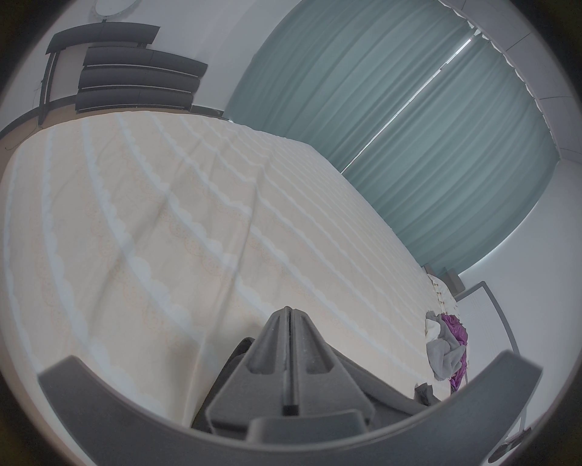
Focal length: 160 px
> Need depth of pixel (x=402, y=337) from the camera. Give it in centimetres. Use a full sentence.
The distance from the camera to pixel (x=402, y=337) is 29.3 centimetres.
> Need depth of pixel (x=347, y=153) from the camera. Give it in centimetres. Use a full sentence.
The distance from the camera to pixel (x=347, y=153) is 127.2 centimetres.
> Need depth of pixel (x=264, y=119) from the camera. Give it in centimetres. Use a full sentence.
The distance from the camera to pixel (x=264, y=119) is 147.8 centimetres.
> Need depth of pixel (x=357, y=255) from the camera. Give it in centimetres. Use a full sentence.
The distance from the camera to pixel (x=357, y=255) is 38.9 centimetres.
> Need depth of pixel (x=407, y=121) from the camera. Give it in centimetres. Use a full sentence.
The distance from the camera to pixel (x=407, y=121) is 94.8 centimetres.
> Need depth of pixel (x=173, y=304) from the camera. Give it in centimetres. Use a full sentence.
The distance from the camera to pixel (x=173, y=304) is 11.2 centimetres.
